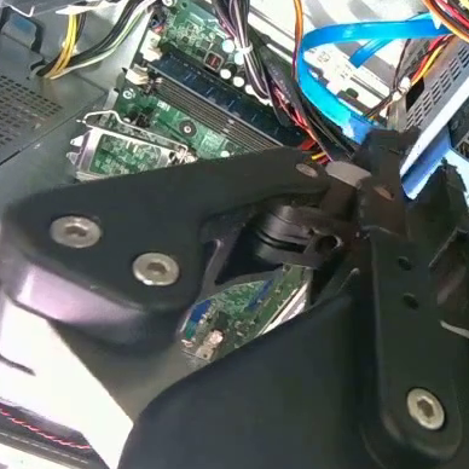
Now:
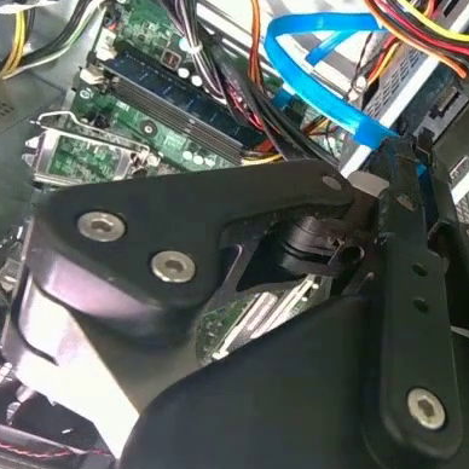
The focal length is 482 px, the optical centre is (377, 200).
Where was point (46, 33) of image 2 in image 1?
[93, 35]
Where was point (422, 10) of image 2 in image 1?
out of view
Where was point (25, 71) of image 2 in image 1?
[72, 72]
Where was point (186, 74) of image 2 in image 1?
[228, 75]
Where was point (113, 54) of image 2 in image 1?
[158, 55]
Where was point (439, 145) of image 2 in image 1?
out of view
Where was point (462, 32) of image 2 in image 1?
out of view
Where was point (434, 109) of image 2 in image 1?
out of view
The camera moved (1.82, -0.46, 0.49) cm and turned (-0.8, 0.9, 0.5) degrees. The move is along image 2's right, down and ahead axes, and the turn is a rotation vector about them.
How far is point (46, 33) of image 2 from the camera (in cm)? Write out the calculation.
Match in image 1: (93, 35)
Lens distortion: too large to triangulate
Estimated depth ≈ 29.7 cm
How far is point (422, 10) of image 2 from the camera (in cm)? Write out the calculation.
Match in image 1: out of view, so can't triangulate
Estimated depth ≈ 21.1 cm
